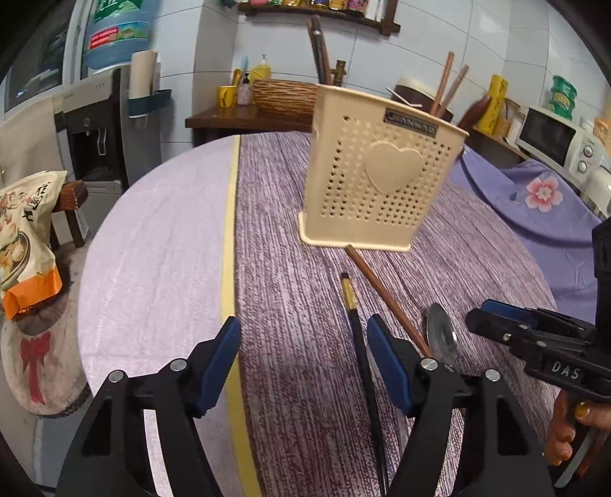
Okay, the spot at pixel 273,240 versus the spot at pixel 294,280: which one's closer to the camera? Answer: Pretty sure it's the spot at pixel 294,280.
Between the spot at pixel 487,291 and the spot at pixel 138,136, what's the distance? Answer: Around 103.5 cm, point to point.
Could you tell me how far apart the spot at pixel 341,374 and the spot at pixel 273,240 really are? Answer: It comes to 14.5 cm.
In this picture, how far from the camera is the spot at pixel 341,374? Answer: 14.7 cm or so.
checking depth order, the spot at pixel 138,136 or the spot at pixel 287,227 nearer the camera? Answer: I'd say the spot at pixel 287,227.
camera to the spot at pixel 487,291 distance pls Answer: Somewhere near 22.8 cm.
